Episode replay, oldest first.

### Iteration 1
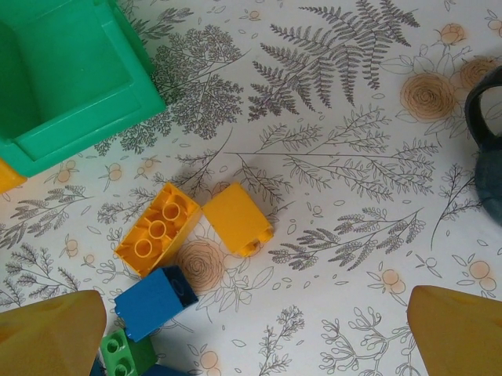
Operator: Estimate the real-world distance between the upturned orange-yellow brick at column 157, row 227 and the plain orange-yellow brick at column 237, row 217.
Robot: 6.5 cm
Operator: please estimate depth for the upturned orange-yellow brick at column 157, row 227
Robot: 22.3 cm
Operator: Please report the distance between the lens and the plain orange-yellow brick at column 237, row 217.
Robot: 20.1 cm

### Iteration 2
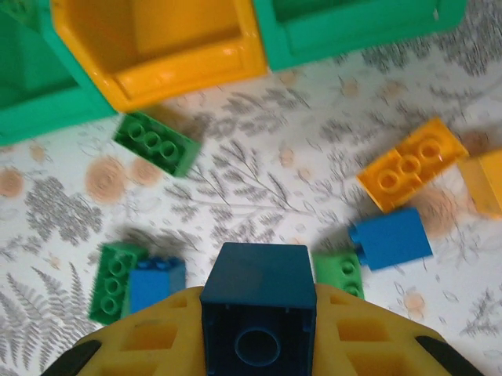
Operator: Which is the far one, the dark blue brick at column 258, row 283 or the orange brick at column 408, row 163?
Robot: the orange brick
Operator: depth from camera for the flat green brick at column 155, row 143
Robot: 24.2 cm
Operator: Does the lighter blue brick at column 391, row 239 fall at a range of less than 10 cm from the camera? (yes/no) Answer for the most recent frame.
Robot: no
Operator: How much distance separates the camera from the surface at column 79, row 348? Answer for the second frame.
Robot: 6.0 cm
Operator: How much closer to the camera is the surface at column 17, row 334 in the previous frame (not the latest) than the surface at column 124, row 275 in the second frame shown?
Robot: 17.8 cm
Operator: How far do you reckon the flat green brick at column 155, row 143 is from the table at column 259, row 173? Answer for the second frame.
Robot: 8.5 cm
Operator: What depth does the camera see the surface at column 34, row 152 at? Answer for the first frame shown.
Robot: 22.1 cm
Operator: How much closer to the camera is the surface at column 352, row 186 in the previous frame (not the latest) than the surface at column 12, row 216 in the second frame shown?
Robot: 6.6 cm
